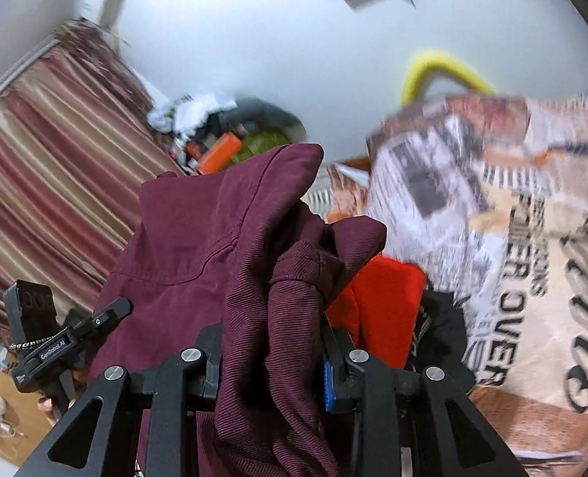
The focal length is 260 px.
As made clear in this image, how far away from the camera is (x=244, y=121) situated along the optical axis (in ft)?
4.278

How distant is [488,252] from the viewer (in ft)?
0.889

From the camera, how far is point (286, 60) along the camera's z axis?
3.646 feet

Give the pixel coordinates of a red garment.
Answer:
[383, 301]

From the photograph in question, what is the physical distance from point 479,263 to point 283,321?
321 millimetres

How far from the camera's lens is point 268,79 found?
4.112 feet

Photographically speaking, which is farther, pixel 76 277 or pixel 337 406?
pixel 76 277

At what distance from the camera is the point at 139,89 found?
1434mm

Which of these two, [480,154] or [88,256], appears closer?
[480,154]

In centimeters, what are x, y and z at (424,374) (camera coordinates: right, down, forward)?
(4.5, 4.5, 6.9)

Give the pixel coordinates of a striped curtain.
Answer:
(29,177)

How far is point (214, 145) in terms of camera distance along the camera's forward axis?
4.142 feet

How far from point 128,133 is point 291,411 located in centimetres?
184.7

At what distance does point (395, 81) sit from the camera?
990 mm

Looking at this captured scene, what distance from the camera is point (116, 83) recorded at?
1.268m

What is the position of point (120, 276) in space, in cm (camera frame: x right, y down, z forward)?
(-17.7, 3.9, 21.8)

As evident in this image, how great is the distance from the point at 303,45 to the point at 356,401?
136.9 cm

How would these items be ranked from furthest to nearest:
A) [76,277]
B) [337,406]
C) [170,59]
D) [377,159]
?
[170,59] > [76,277] > [377,159] > [337,406]

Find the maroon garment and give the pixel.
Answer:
[204,235]

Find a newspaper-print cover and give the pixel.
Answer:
(528, 260)

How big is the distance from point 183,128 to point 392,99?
1145mm
